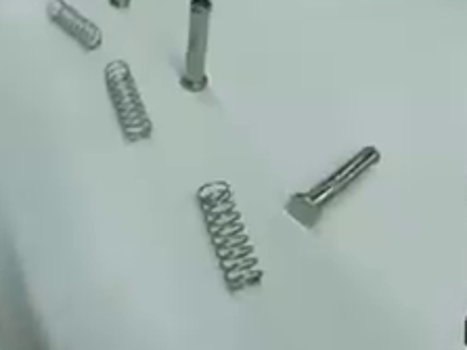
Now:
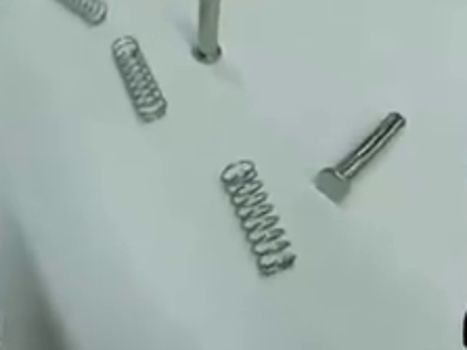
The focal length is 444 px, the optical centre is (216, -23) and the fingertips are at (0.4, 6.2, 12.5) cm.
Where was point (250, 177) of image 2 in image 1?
[224, 197]
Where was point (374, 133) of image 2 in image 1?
[348, 164]
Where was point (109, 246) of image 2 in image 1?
[89, 253]
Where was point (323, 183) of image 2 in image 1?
[294, 208]
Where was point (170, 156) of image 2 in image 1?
[153, 176]
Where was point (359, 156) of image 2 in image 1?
[331, 184]
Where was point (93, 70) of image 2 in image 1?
[85, 91]
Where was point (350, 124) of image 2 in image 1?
[327, 155]
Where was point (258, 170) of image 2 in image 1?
[232, 191]
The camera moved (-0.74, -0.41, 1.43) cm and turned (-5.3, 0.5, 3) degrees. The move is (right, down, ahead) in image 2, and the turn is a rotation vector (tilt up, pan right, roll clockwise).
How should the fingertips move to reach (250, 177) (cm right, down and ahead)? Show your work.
In image 1: (224, 197)
Lens distortion: too large to triangulate
Estimated depth: about 18.5 cm
Right of the camera: about 1.5 cm
Down from the camera: about 9.0 cm
From the fingertips = (right, down, depth) - fingertips = (1.5, 9.0, 18.5) - (0.4, 6.2, 12.5) = (1.1, 2.8, 6.0) cm
Would closing now pinch that exact spot? no
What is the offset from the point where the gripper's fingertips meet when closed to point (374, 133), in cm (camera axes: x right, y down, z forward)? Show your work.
In image 1: (348, 164)
Lens distortion: large, but it has little effect on this depth
With the camera's turn undone = (348, 164) rotated by (5.3, -0.5, -3) degrees = (348, 110)
Parallax in x = 348 - 374 = -26 px
Pixels from centre = 348 - 216 = 132 px
Depth = (focal length * move right - pixels from centre * move ahead) / parallax = (444 * (-0.74) - 132 * 1.43) / (-26) = (-328.56 - 188.76) / (-26) = -517.32 / (-26) = 19.9 cm
Right of the camera: about 7.8 cm
Down from the camera: about 7.7 cm
From the fingertips = (right, down, depth) - fingertips = (7.8, 7.7, 19.9) - (0.4, 6.2, 12.5) = (7.4, 1.5, 7.4) cm
Would closing now pinch that exact spot? no
